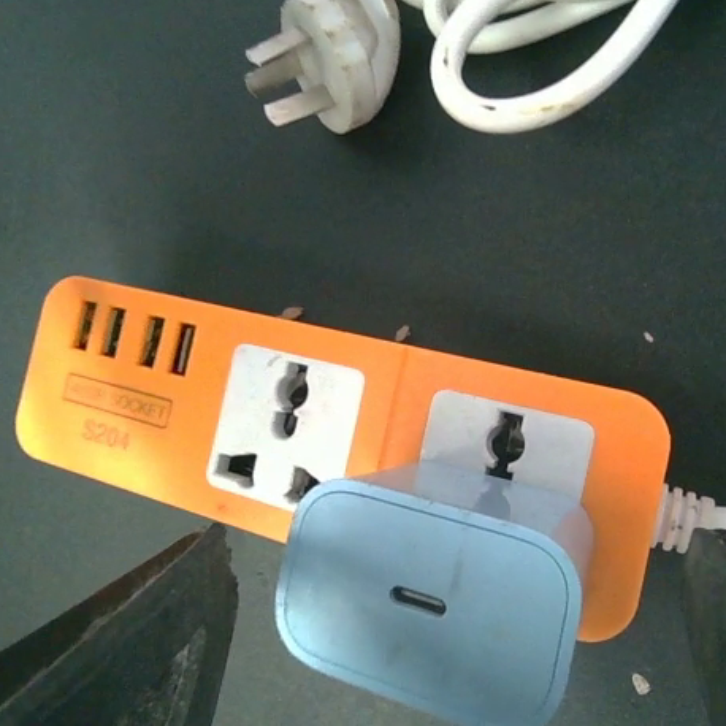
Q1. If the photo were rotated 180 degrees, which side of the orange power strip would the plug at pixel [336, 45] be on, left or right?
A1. Left.

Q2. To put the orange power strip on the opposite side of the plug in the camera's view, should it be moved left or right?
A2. Right.

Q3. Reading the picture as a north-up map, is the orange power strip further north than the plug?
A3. No.

